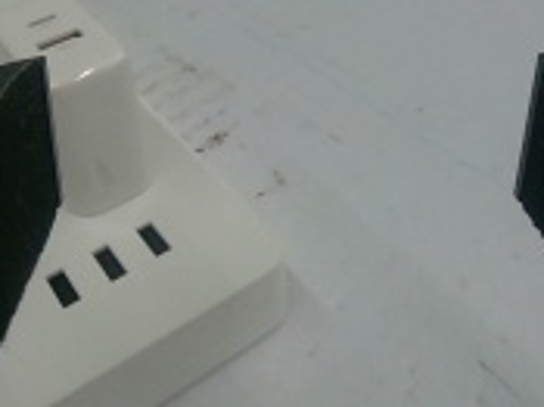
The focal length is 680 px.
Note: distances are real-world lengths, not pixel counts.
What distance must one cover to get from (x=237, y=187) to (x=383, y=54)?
0.340ft

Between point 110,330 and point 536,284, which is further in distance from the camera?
point 536,284

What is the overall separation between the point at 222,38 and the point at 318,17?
50mm

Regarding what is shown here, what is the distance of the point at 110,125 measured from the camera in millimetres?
180

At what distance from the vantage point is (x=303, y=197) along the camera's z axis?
0.795ft

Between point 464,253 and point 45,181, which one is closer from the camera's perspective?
point 45,181

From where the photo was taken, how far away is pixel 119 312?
0.576ft

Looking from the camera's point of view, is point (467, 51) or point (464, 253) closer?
point (464, 253)

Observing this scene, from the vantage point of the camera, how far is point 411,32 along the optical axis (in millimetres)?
312

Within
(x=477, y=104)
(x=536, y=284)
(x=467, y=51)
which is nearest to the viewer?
(x=536, y=284)

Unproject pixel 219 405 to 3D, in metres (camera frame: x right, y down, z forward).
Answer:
(-0.015, 0.055, 0.191)

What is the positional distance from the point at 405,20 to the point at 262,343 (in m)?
0.185

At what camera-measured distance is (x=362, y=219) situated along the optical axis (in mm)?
236

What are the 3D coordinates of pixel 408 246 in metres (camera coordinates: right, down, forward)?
(0.045, 0.014, 0.227)

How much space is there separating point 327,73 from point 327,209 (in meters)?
0.080

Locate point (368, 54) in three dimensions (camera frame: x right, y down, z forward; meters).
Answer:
(0.043, -0.067, 0.301)

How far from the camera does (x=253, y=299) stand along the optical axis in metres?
0.187

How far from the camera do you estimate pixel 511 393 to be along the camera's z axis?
7.62 inches

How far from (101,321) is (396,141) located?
0.138 metres

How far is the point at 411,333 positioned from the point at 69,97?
119mm

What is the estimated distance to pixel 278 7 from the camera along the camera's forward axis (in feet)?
1.077

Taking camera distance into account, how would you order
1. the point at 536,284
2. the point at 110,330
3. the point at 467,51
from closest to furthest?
1. the point at 110,330
2. the point at 536,284
3. the point at 467,51

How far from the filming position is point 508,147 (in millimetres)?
259
